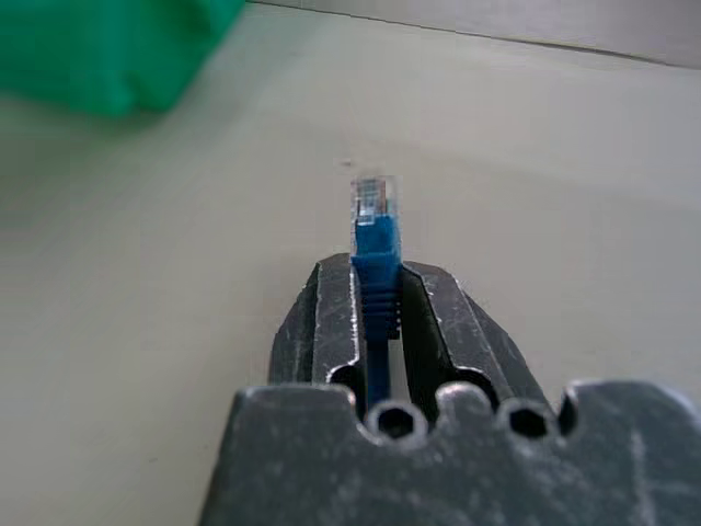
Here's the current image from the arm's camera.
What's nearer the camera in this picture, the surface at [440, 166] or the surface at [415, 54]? surface at [440, 166]
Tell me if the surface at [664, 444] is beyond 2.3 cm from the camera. yes
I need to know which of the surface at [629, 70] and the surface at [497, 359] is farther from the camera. surface at [629, 70]
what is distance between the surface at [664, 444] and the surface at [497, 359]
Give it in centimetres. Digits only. 2.2
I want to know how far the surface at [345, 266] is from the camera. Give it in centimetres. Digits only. 8.9
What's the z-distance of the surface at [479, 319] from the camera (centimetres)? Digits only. 7.2
